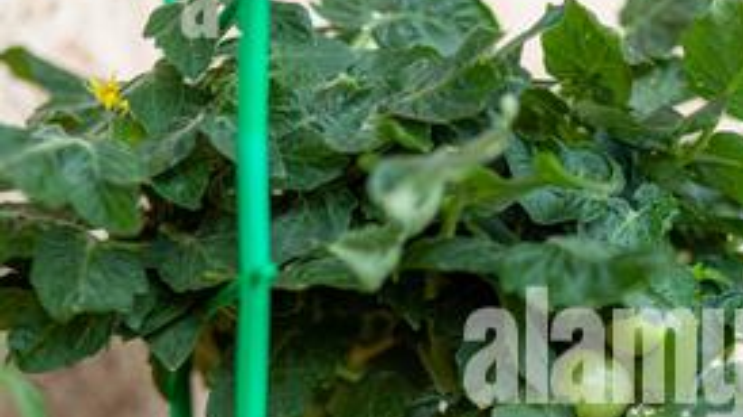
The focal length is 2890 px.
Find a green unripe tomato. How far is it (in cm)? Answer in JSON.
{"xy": [595, 385], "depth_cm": 89.6}
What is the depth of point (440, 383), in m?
0.974
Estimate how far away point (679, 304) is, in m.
0.914
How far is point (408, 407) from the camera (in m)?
0.959
